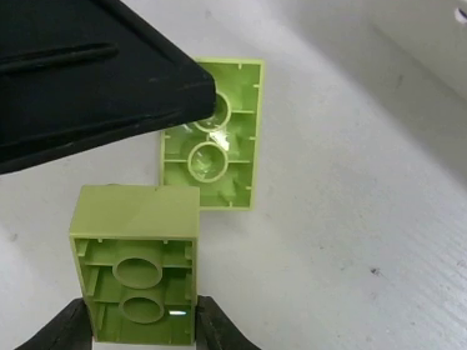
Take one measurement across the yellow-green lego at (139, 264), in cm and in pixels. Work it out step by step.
True size: about 3.0 cm
Edges: (76, 263), (195, 266)
Size in the image = sqrt((195 - 76)^2 + (266 - 263)^2) = 119 px
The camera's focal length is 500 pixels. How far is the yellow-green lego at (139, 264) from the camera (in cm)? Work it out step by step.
Depth = focal length * true size / size in the image = 500 * 3.0 / 119 = 12.6 cm
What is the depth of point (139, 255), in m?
0.122
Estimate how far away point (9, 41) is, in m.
0.114
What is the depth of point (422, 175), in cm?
17.6
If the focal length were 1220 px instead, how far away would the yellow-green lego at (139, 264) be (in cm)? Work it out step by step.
Depth = focal length * true size / size in the image = 1220 * 3.0 / 119 = 30.8 cm
